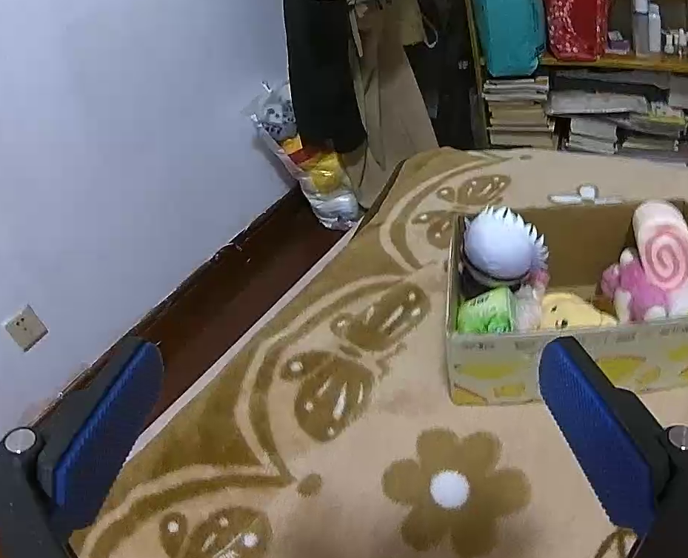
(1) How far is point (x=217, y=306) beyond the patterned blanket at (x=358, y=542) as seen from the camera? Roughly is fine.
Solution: 104 cm
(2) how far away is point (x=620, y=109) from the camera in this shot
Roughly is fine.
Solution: 107 cm
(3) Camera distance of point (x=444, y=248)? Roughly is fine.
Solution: 58 cm
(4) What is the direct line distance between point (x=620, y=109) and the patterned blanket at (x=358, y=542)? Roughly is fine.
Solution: 127 cm
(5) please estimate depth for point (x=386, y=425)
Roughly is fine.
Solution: 40 cm
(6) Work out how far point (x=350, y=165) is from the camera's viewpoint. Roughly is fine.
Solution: 134 cm
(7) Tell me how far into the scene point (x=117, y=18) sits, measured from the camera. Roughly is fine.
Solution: 88 cm
